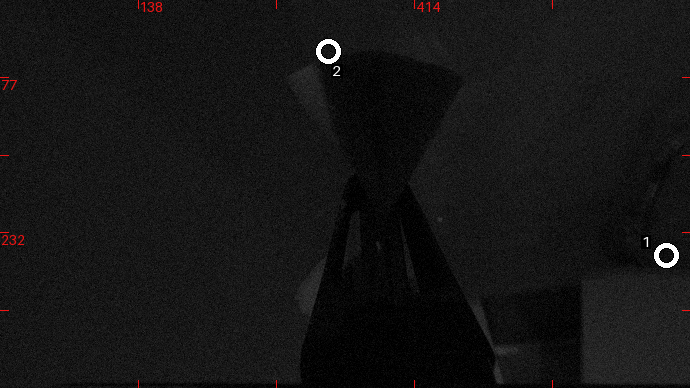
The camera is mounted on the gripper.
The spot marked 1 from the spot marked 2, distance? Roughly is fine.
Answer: around 60 centimetres
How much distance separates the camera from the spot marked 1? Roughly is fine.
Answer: around 55 centimetres
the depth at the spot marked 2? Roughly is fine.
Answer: around 44 centimetres
